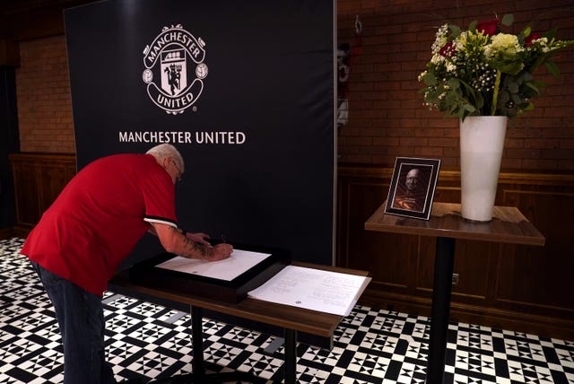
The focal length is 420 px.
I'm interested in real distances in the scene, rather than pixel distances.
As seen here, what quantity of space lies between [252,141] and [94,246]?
127 centimetres

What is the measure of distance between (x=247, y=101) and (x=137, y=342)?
186 cm

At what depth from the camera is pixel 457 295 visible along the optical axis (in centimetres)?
330

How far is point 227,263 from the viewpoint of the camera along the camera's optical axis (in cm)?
174

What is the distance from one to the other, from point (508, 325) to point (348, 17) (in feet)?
9.03

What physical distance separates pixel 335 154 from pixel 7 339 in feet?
8.83

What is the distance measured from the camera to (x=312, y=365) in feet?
8.80

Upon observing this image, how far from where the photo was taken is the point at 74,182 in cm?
190

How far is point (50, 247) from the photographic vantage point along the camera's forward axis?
1.79m

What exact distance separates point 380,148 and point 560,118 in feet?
4.27

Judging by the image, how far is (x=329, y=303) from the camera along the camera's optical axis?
1.44 metres

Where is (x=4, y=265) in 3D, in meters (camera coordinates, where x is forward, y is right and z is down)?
(4.59, -3.11, 0.80)

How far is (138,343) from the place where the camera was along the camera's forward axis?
2.94 meters

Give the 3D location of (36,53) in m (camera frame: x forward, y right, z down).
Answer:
(5.39, -3.25, -1.79)

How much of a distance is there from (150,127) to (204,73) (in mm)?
662

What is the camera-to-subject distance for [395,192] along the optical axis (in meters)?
1.68

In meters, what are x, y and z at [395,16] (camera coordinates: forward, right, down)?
(3.33, 0.86, -1.40)

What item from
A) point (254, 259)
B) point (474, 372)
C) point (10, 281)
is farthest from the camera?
point (10, 281)

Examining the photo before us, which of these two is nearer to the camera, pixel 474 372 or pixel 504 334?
pixel 474 372

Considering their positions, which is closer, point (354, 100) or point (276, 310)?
point (276, 310)

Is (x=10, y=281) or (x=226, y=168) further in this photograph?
(x=10, y=281)

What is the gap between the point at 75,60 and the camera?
3.56 meters

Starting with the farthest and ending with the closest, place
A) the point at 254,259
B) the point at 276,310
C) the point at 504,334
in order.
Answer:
1. the point at 504,334
2. the point at 254,259
3. the point at 276,310
